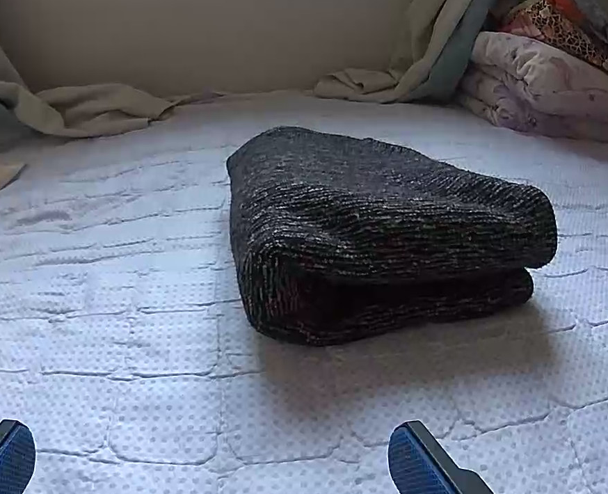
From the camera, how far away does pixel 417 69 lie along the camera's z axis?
35.25 inches

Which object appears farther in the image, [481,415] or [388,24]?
[388,24]

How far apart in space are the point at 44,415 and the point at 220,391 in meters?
0.125

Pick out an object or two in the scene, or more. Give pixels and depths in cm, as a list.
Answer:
- dark speckled knit garment [382,234]: 27.4 cm
- white quilted bed [152,387]: 26.4 cm

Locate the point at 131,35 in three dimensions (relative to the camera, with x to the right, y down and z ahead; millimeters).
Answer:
(-399, -548, 917)

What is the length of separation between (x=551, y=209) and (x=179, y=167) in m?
0.518

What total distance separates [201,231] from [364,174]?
19.3cm

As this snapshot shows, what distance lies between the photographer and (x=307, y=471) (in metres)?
0.214

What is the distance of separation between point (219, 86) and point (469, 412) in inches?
39.31

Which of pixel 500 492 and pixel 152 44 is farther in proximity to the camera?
pixel 152 44

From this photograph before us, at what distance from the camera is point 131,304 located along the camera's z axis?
346mm

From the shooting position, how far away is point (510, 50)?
0.727 meters

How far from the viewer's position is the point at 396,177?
381 mm

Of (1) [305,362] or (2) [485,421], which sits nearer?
(2) [485,421]

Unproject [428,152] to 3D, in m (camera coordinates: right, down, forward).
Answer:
(0.200, -0.149, 0.643)

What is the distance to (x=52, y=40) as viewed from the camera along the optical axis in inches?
34.17

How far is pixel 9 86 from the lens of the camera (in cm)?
77.6

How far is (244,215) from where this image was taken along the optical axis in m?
0.306
